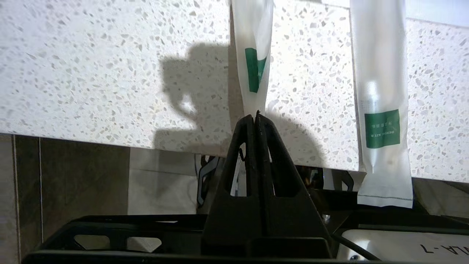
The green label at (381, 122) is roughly 2.5 cm across.
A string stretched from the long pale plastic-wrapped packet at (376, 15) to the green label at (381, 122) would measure 7.8 cm.
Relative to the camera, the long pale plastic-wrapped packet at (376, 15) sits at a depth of 17.2 cm.
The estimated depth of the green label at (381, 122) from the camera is 18.3 cm.
